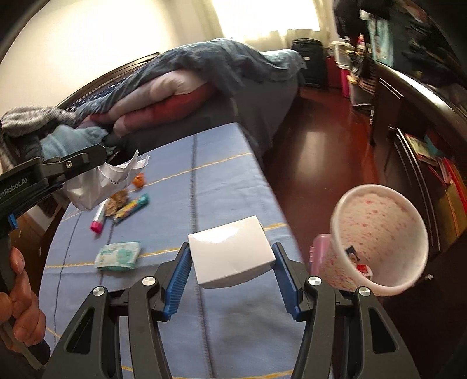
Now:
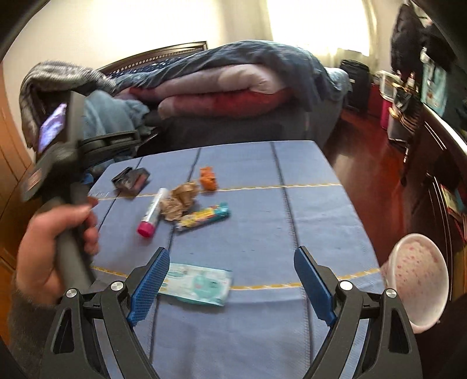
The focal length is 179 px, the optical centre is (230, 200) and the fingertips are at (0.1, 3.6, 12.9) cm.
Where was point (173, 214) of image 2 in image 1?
[109, 210]
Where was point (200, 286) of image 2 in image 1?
[121, 256]
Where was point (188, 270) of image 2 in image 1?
[116, 247]
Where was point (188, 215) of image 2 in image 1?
[121, 209]
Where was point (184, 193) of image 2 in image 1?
[117, 193]
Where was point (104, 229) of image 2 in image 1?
[74, 235]
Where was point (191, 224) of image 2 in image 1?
[122, 215]
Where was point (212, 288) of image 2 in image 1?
[128, 256]
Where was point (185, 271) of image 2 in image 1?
[115, 248]
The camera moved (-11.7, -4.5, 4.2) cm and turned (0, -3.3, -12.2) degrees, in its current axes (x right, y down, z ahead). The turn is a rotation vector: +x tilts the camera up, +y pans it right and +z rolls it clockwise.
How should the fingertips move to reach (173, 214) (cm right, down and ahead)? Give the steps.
In image 1: (109, 210)
Lens distortion: too large to triangulate
Estimated depth: about 23.4 cm
Right of the camera: about -7.8 cm
Down from the camera: about 1.9 cm
From the fingertips = (right, down, depth) - fingertips = (-7.8, 1.9, 23.4) - (0.1, 3.6, 12.9) = (-7.9, -1.7, 10.5) cm
Is that point where the fingertips would close? no
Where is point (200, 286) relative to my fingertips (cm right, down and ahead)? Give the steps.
In image 1: (121, 256)
Lens distortion: too large to triangulate
Estimated depth: about 16.7 cm
Right of the camera: about -3.1 cm
Down from the camera: about 8.8 cm
From the fingertips = (right, down, depth) - fingertips = (-3.1, 8.8, 16.7) - (0.1, 3.6, 12.9) = (-3.2, 5.2, 3.8) cm
Is that point where the fingertips would close? no
